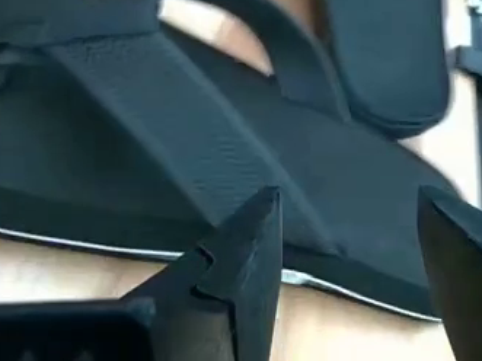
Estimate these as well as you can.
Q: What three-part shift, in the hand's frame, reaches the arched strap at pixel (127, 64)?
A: 2.7 inches left, then 0.8 inches up, then 2.1 inches forward.
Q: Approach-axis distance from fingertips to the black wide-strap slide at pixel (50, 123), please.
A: 2.2 inches.
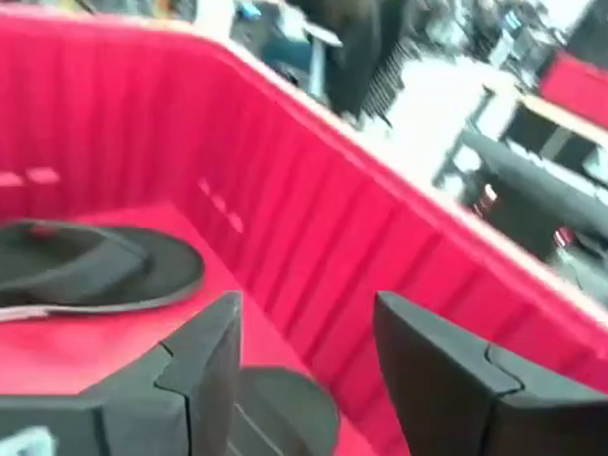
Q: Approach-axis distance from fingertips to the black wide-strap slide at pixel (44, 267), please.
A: 9.0 inches.
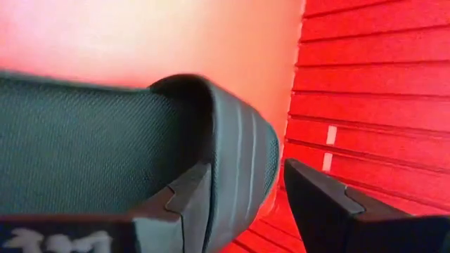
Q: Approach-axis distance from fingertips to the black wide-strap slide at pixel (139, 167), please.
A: 0.4 inches.
